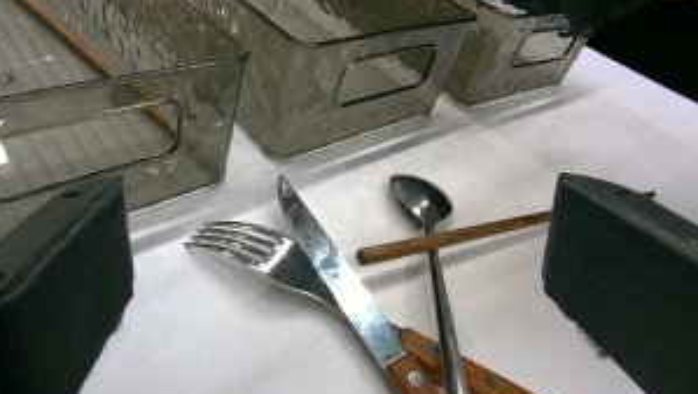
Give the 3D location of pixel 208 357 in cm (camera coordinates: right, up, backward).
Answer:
(-5.4, -6.2, -19.5)

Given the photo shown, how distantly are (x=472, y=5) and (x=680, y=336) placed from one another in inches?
12.76

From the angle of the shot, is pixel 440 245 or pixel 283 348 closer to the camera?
pixel 283 348

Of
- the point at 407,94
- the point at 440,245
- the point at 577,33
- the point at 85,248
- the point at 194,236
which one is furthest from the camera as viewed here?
the point at 577,33

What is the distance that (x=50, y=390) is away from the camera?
0.196 ft

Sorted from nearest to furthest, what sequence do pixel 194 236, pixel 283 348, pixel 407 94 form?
pixel 283 348, pixel 194 236, pixel 407 94

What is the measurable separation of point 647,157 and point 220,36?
0.355 m

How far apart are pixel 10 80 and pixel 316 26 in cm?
25.1

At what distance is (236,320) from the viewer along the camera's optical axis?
8.27 inches

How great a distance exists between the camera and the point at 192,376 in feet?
0.616

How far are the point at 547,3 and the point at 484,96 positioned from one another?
0.147m

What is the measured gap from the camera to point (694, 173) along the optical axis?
422mm

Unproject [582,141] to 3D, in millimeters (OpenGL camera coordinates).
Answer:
(181, 45, -413)

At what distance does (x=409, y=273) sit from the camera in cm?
25.7

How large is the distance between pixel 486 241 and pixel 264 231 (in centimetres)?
13.1

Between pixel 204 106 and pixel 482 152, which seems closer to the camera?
pixel 204 106

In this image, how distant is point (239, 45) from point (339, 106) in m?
0.085

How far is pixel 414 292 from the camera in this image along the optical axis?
250mm

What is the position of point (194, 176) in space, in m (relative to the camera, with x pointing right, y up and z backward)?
(-0.077, 0.010, -0.246)

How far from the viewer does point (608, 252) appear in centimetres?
9.0

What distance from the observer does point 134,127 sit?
276mm

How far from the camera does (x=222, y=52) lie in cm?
23.3

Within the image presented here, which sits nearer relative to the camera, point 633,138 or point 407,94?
point 407,94
